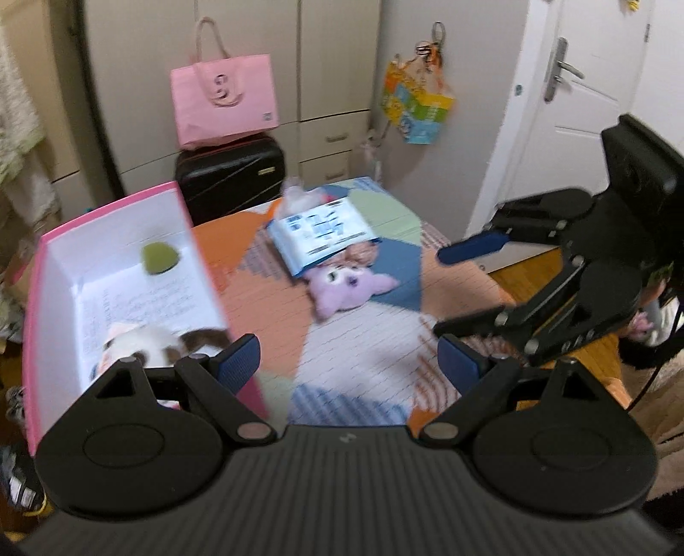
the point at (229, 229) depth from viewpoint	45.8 centimeters
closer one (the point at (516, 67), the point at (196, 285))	the point at (196, 285)
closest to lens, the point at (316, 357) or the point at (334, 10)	the point at (316, 357)
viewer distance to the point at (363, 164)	135.4 centimeters
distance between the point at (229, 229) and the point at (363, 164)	100.6 centimeters
